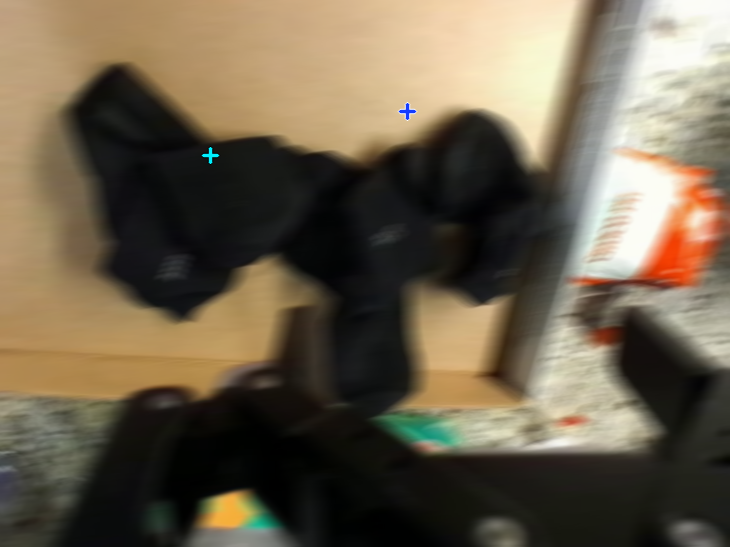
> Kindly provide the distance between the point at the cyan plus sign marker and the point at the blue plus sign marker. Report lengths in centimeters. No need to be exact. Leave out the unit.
13
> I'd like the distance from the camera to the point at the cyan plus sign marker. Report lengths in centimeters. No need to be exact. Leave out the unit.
33
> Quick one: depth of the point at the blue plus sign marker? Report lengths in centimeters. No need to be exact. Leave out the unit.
37
